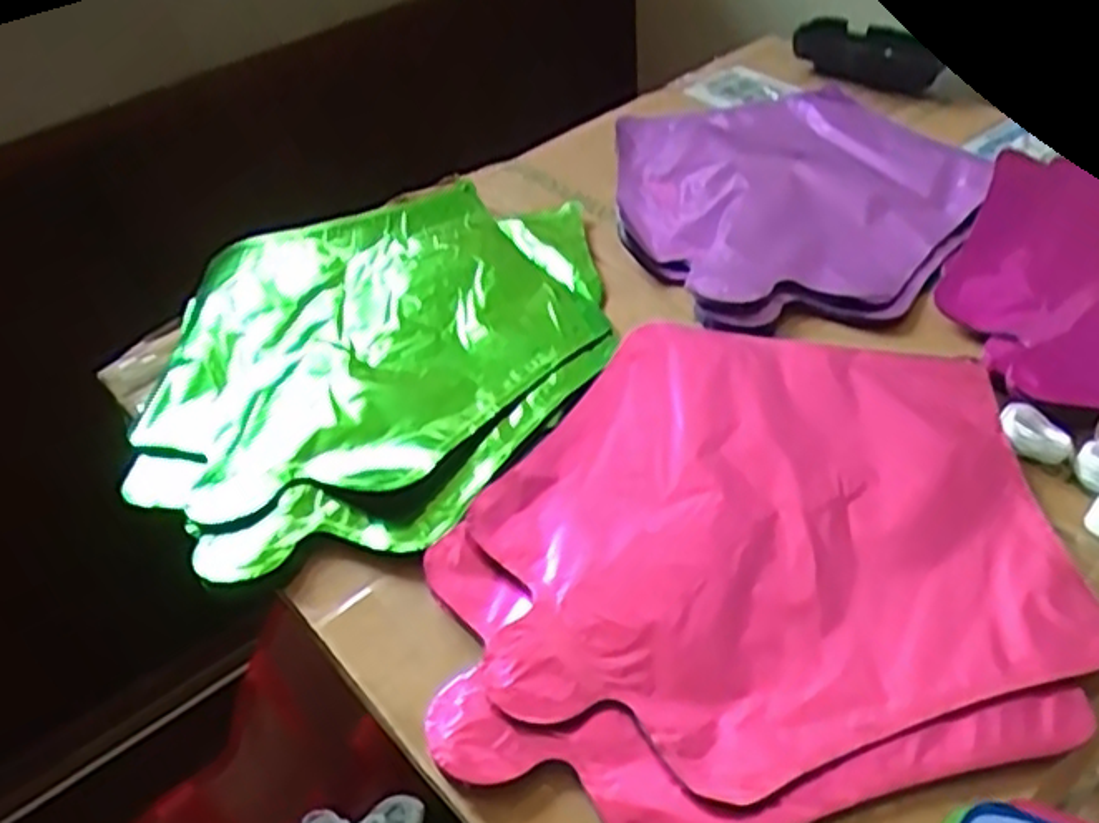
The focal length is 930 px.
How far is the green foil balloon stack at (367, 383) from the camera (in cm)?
49.1
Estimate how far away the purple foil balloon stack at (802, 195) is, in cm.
58.1
